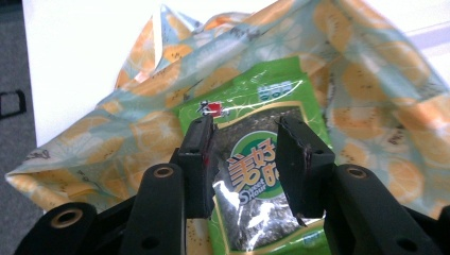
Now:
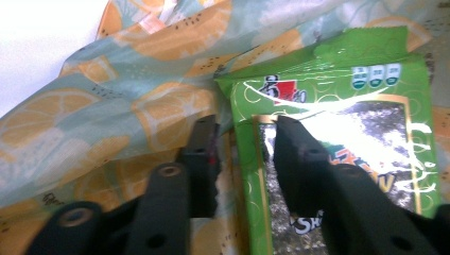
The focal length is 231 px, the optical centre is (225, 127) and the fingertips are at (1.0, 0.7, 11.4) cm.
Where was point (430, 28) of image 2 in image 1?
[324, 57]
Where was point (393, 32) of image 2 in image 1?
[288, 61]
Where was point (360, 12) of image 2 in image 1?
[273, 53]
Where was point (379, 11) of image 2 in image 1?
[285, 50]
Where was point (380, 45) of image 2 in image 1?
[280, 71]
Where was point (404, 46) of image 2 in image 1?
[299, 69]
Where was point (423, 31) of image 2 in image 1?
[320, 59]
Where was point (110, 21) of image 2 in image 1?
[122, 80]
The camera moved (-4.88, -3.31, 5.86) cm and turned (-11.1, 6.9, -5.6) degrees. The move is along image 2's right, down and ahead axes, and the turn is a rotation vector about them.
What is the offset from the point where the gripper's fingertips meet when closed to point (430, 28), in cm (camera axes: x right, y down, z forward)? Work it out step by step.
In image 1: (324, 57)
Lens distortion: small
With the camera's turn undone = (324, 57) rotated by (11.1, -6.9, 5.6) degrees = (307, 18)
Disparity in x = 307 − 430 = -123 px
Pixels from centre = 307 − 225 = 82 px
Depth = (focal length × move right − pixels from centre × move ahead) ÷ disparity = (231 × (-4.88) − 82 × 5.86) ÷ (-123) = (-1127.28 − 480.52) ÷ (-123) = -1607.8 ÷ (-123) = 13.1 cm
Right of the camera = (x − centre x) × depth ÷ focal length = (430 − 225) × 13.1 ÷ 231 = 11.6 cm
Down from the camera = (y − centre y) × depth ÷ focal length = (28 − 127) × 13.1 ÷ 231 = -5.6 cm
From the fingertips = (right, down, depth) − fingertips = (11.6, -5.6, 13.1) − (1.0, 0.7, 11.4) = (10.6, -6.3, 1.7) cm
Would the fingertips close on that exact spot? no
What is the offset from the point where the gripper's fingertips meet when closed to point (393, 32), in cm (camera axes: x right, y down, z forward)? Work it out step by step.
In image 1: (288, 61)
Lens distortion: small
With the camera's turn undone = (288, 61) rotated by (11.1, -6.9, 5.6) degrees = (271, 17)
Disparity in x = 271 − 393 = -122 px
Pixels from centre = 271 − 225 = 46 px
Depth = (focal length × move right − pixels from centre × move ahead) ÷ disparity = (231 × (-4.88) − 46 × 5.86) ÷ (-122) = (-1127.28 − 269.56) ÷ (-122) = -1396.84 ÷ (-122) = 11.4 cm
Right of the camera ≈ 8.4 cm
Down from the camera ≈ -4.8 cm
From the fingertips = (right, down, depth) − fingertips = (8.4, -4.8, 11.4) − (1.0, 0.7, 11.4) = (7.4, -5.5, 0.0) cm
Would the fingertips close on that exact spot? no
